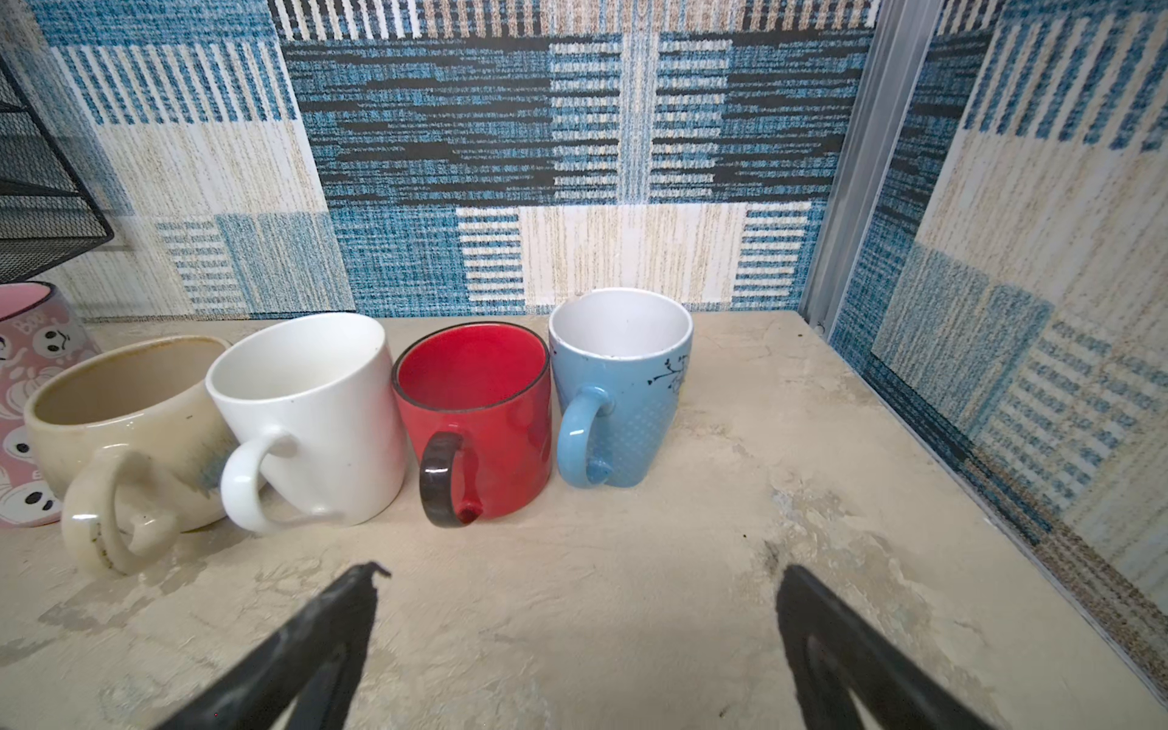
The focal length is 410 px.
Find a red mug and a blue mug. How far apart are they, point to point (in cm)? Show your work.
Red mug: at (472, 376), depth ~ 28.2 cm
Blue mug: at (622, 333), depth ~ 27.1 cm
Gap in the image plane ~ 10.5 cm
Depth gap = 28.2 - 27.1 = 1.1 cm
Straight-line distance = sqrt(gap in the image plane**2 + depth gap**2) = sqrt(10.5**2 + 1.1**2) = 10.6 cm
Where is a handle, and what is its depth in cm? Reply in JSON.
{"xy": [107, 558], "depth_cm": 17.6}
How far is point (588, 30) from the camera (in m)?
0.380
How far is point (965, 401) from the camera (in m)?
0.326
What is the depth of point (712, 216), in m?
0.460
